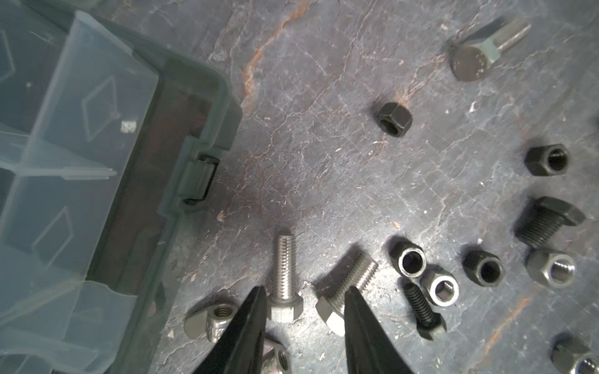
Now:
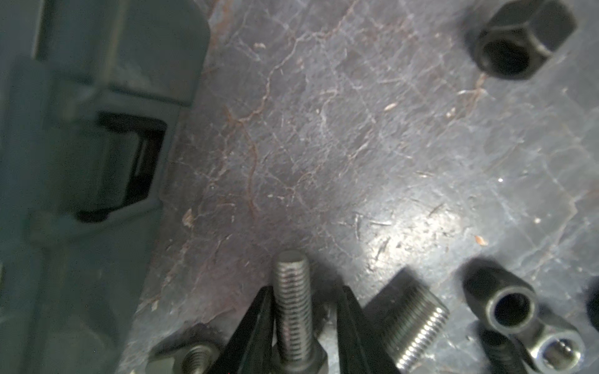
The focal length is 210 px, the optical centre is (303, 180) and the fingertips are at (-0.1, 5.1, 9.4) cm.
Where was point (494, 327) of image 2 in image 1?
[405, 276]
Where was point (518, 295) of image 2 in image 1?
[414, 253]
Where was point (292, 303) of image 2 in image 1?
[285, 261]
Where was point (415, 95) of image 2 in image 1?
[351, 144]
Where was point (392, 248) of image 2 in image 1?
[345, 231]
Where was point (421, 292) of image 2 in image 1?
[362, 255]
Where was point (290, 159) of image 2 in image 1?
[284, 179]
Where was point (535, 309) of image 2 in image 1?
[424, 260]
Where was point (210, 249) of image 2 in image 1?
[233, 236]
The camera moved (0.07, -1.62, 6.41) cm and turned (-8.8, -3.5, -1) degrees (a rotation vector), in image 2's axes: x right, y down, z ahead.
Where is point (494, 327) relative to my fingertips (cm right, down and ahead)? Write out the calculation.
In image 1: (405, 276)
Lens distortion: small
With the camera's turn undone = (405, 276) rotated by (8.8, 3.5, 1) degrees = (414, 243)
Shift in y = 243 - 327 = -84 px
Pixels from centre = 243 - 180 = 63 px
Depth = (focal length * move down - pixels from centre * move ahead) / shift = (210 * (-1.62) - 63 * 6.41) / (-84) = (-340.2 - 403.83) / (-84) = -744.03 / (-84) = 8.9 cm
Right of the camera ≈ 8.1 cm
Down from the camera ≈ 5.9 cm
From the fingertips = (right, down, depth) - fingertips = (8.1, 5.9, 8.9) - (-0.1, 5.1, 9.4) = (8.2, 0.8, -0.5) cm
Between the fingers? no
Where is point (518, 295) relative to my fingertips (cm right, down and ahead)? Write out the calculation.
In image 1: (414, 253)
Lens distortion: small
With the camera's turn undone = (414, 253) rotated by (8.8, 3.5, 1) degrees = (425, 222)
Shift in x = 425 - 518 = -93 px
Pixels from centre = 425 - 303 = 122 px
Depth = (focal length * move right - pixels from centre * move ahead) / shift = (210 * 0.07 - 122 * 6.41) / (-93) = (14.7 - 782.02) / (-93) = -767.32 / (-93) = 8.3 cm
Right of the camera ≈ 8.6 cm
Down from the camera ≈ 4.3 cm
From the fingertips = (right, down, depth) - fingertips = (8.6, 4.3, 8.3) - (-0.1, 5.1, 9.4) = (8.7, -0.8, -1.1) cm
Between the fingers? no
